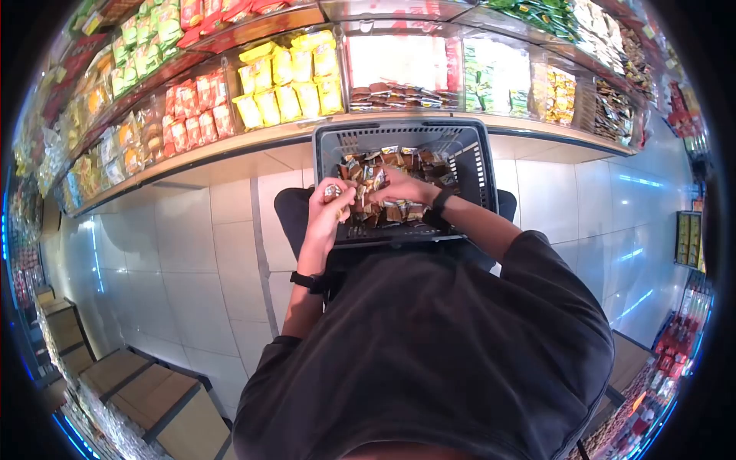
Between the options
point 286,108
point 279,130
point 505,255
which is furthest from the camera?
point 279,130

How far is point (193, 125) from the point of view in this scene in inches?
19.78

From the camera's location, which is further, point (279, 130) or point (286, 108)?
point (279, 130)

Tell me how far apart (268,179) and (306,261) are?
869 millimetres

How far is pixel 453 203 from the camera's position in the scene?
447mm

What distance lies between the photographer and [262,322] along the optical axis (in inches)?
47.07

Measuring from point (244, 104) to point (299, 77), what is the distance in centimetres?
15.8

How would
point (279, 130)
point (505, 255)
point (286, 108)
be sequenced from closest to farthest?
point (505, 255) → point (286, 108) → point (279, 130)

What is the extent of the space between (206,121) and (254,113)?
0.156m

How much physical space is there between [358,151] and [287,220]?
32.5 centimetres

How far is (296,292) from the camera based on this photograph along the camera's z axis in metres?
0.428

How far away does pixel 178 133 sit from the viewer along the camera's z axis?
0.507 metres

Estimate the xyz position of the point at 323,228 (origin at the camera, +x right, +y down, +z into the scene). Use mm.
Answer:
(-67, -3, 422)

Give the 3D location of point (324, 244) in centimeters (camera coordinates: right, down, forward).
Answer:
(-6.8, 2.5, 43.4)

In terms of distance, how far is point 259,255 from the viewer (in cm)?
117.8

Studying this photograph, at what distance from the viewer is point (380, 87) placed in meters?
0.543

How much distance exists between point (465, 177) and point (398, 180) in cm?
31.2

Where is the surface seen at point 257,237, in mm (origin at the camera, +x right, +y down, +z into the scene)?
(-554, 37, 1181)

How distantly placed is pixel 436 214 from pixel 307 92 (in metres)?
0.430

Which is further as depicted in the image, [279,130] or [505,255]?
[279,130]

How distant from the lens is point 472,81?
520 millimetres

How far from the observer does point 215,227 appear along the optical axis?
46.66 inches

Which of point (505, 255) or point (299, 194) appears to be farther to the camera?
point (299, 194)
